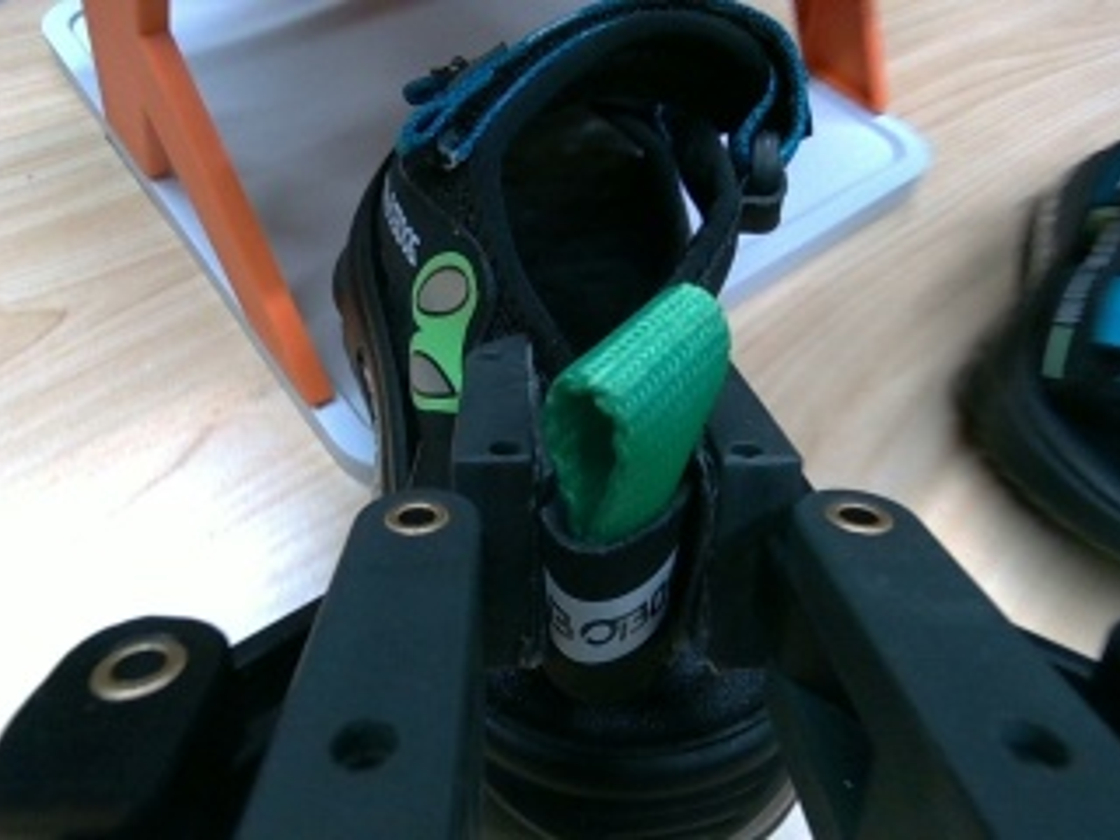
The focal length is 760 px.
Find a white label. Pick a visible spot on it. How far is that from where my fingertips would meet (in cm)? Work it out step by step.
Where the fingertips would meet: at (572, 387), depth ≈ 10.8 cm
White label: at (596, 628), depth ≈ 8.9 cm
Ahead = object depth - fingertip depth = 8.9 - 10.8 = -1.9 cm
Right of the fingertips ≈ 0.2 cm
Down from the fingertips ≈ 2.9 cm
Total distance = sqrt(ahead^2 + right^2 + down^2) = sqrt((-1.9)^2 + 0.2^2 + 2.9^2) = 3.5 cm
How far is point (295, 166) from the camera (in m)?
0.25
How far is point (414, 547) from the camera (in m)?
0.07
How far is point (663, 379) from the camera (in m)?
0.08
